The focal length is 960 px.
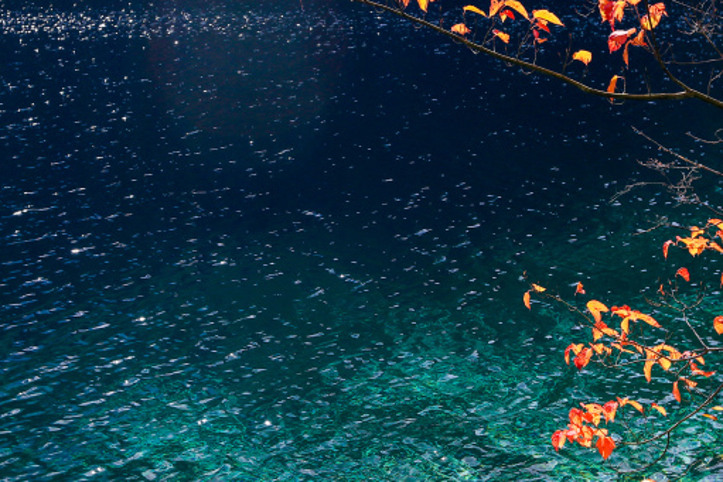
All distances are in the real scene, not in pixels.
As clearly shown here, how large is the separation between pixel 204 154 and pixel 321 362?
1786 centimetres

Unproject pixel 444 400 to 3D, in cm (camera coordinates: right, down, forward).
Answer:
(161, 315, 1927)

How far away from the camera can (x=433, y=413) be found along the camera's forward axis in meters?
18.8

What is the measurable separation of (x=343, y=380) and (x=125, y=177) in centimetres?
1714

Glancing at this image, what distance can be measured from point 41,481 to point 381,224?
15.3 meters

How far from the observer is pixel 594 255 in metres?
26.6

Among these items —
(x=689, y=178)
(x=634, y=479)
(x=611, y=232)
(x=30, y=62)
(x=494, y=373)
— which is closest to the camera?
(x=689, y=178)

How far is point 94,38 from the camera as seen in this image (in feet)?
200

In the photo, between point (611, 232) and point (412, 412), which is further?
point (611, 232)

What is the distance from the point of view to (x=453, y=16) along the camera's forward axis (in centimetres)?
6305

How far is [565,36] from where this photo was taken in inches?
2469

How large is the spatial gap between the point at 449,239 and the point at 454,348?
6.92m

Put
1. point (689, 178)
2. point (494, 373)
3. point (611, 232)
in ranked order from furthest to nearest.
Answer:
point (611, 232), point (494, 373), point (689, 178)

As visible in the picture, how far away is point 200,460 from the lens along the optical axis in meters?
17.0

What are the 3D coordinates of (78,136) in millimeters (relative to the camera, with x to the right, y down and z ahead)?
(-11982, -4434, 39562)

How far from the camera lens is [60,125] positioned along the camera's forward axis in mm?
41323

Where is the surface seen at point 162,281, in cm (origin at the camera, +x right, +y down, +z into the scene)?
(-530, 109, 2509)

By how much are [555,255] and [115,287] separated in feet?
38.9

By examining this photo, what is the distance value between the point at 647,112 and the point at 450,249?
18826 millimetres

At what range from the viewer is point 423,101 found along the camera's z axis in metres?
45.8

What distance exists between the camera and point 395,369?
809 inches

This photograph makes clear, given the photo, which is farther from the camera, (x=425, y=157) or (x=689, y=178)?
(x=425, y=157)

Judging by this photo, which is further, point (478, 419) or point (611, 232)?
point (611, 232)
